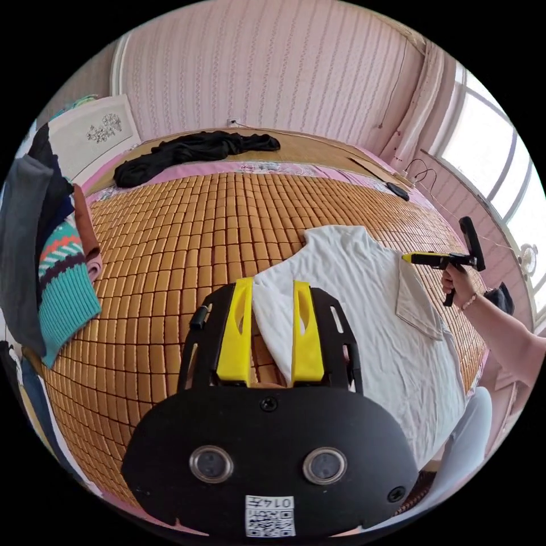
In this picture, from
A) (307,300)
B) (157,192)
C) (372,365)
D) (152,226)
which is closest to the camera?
(307,300)

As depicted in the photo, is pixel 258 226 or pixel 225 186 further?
pixel 225 186

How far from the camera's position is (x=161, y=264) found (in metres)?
0.231

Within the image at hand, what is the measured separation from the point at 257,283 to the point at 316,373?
0.182 m

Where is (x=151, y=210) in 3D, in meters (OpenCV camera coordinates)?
(-0.307, -0.171, 0.306)

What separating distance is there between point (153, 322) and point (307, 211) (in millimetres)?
386

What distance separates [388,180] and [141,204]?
46.80 inches

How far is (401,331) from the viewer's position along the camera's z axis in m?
0.235

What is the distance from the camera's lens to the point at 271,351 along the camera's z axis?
0.625ft

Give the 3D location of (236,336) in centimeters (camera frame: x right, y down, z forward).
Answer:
(-1.9, 2.9, 7.6)

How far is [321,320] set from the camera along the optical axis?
0.282ft

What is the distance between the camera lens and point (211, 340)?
7.3cm

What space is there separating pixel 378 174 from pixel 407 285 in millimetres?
850

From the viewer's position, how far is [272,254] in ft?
0.908

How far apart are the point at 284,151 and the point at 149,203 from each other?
25.63 inches

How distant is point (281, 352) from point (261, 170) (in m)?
0.550

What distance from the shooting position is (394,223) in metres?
0.437

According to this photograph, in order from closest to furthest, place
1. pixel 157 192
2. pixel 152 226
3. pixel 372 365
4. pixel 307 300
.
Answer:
pixel 307 300, pixel 372 365, pixel 152 226, pixel 157 192

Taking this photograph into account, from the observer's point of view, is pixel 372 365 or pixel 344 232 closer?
pixel 372 365

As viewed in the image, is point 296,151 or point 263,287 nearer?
point 263,287

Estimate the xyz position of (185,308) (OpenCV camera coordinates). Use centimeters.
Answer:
(-12.7, 4.1, 20.4)

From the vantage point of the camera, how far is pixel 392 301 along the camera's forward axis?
268 millimetres

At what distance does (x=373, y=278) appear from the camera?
0.290 m
